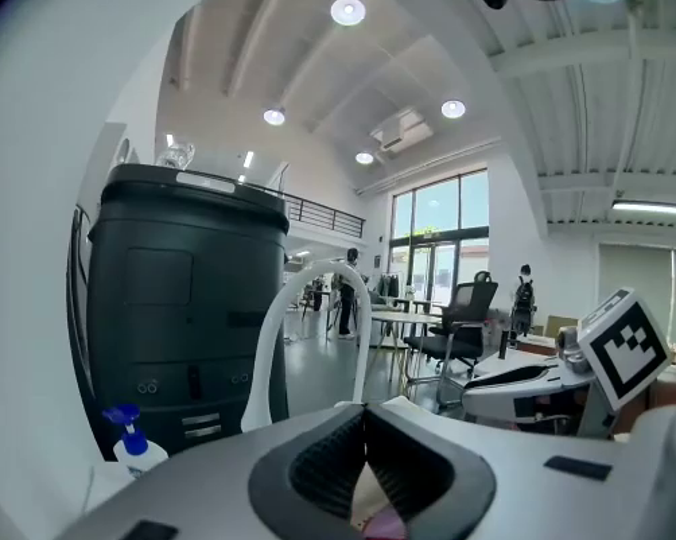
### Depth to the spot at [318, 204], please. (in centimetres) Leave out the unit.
626.1

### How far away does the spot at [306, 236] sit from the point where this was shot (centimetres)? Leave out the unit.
614.7

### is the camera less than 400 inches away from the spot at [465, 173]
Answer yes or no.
yes

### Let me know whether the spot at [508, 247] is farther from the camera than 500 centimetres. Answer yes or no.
no

